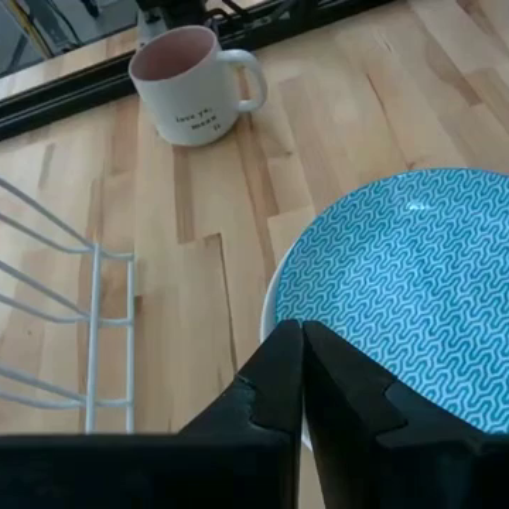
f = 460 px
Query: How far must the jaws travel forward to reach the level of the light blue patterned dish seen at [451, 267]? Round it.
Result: 0.20 metres
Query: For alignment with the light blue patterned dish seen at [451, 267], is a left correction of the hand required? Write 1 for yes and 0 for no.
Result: 0
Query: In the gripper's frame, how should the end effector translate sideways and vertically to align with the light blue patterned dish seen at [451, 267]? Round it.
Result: right: 0.12 metres, down: 0.06 metres
